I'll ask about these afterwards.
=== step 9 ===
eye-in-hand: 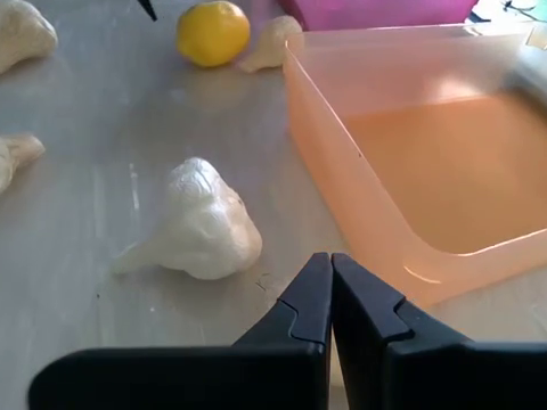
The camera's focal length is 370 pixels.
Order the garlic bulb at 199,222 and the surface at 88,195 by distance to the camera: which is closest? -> The garlic bulb at 199,222
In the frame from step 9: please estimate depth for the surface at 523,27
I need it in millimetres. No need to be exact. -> About 306 mm
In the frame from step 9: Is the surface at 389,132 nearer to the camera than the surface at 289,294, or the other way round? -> The surface at 289,294
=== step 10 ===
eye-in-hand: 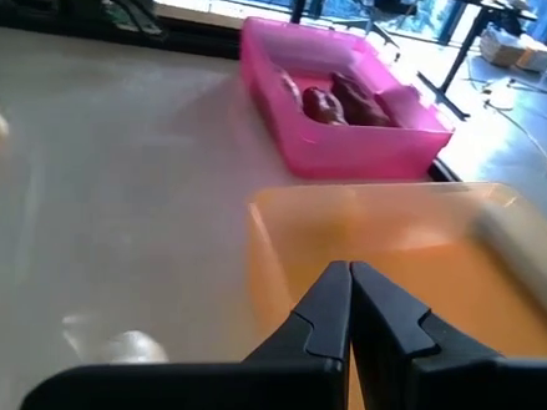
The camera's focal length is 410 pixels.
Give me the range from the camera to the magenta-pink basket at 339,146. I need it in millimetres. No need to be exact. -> About 370 mm
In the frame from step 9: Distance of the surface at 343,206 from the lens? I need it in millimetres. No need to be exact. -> About 212 mm
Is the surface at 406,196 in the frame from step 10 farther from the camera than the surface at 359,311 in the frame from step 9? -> Yep
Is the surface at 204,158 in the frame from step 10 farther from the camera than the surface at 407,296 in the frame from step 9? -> Yep
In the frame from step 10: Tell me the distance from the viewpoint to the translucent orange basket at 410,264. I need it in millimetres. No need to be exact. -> About 339 mm
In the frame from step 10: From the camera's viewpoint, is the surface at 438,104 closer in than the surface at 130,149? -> Nope
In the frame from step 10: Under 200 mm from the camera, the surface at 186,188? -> Nope
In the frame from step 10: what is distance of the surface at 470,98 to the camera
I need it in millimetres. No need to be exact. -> About 3261 mm
